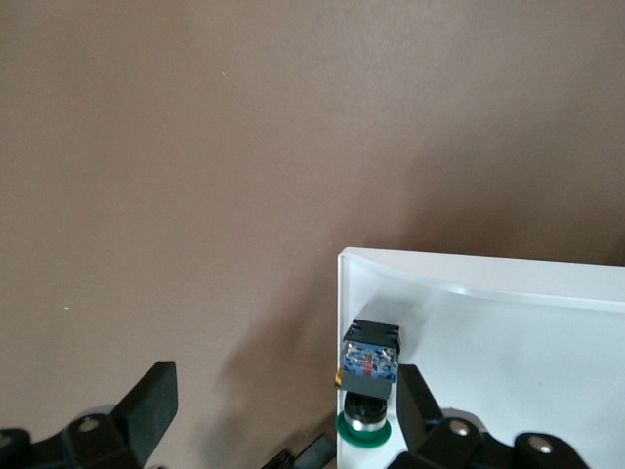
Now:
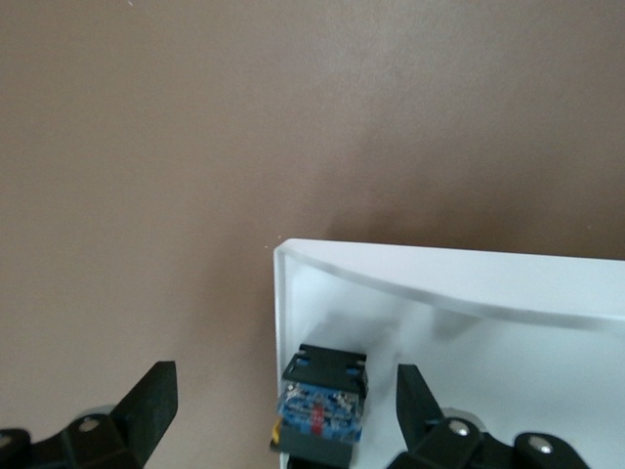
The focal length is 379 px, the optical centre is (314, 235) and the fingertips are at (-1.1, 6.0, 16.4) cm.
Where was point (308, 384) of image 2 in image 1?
[361, 343]
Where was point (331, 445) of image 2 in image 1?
[377, 383]
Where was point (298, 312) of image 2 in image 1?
[353, 297]
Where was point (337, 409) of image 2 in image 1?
[381, 359]
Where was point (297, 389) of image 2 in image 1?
[354, 346]
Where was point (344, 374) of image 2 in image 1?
[385, 337]
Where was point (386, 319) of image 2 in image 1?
[415, 300]
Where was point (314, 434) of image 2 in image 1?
[366, 376]
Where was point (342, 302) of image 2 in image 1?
[384, 290]
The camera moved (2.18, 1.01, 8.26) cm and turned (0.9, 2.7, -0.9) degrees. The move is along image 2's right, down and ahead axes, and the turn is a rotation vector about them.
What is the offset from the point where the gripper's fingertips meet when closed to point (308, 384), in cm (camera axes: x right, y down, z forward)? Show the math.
Match in image 1: (361, 343)
Lens distortion: small
With the camera's turn undone = (361, 343) rotated by (-0.9, -2.7, 0.9) degrees = (341, 350)
Parallax in y = 350 − 384 = -34 px
Pixels from centre = 350 − 235 = 115 px
Depth = (focal length × move down − pixels from centre × move ahead) / parallax = (379 × 1.01 − 115 × 8.26) / (-34) = (382.79 − 949.9) / (-34) = -567.11 / (-34) = 16.7 cm
Right of the camera = (x − centre x) × depth / focal length = (308 − 314) × 16.7 / 379 = -0.3 cm
Down from the camera = (y − centre y) × depth / focal length = (384 − 235) × 16.7 / 379 = 6.6 cm
From the fingertips = (right, down, depth) − fingertips = (-0.3, 6.6, 16.7) − (-1.1, 6.0, 16.4) = (0.8, 0.6, 0.3) cm
Would closing now pinch that exact spot? yes
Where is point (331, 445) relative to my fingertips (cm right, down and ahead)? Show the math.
Match in image 1: (377, 383)
Lens distortion: small
With the camera's turn undone = (377, 383) rotated by (-0.9, -2.7, 0.9) degrees = (357, 390)
Parallax in y = 390 − 445 = -55 px
Pixels from centre = 390 − 235 = 155 px
Depth = (focal length × move down − pixels from centre × move ahead) / parallax = (379 × 1.01 − 155 × 8.26) / (-55) = (382.79 − 1280.3) / (-55) = -897.51 / (-55) = 16.3 cm
Right of the camera = (x − centre x) × depth / focal length = (331 − 314) × 16.3 / 379 = 0.7 cm
Down from the camera = (y − centre y) × depth / focal length = (445 − 235) × 16.3 / 379 = 9.0 cm
From the fingertips = (right, down, depth) − fingertips = (0.7, 9.0, 16.3) − (-1.1, 6.0, 16.4) = (1.8, 3.0, -0.1) cm
Would closing now pinch that exact spot? no
